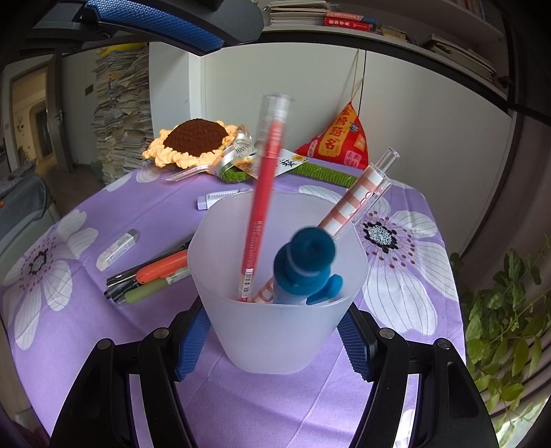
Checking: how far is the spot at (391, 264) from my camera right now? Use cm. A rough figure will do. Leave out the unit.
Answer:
20
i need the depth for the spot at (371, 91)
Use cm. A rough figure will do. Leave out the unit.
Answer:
43
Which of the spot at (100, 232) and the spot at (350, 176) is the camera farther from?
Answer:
spot at (350, 176)
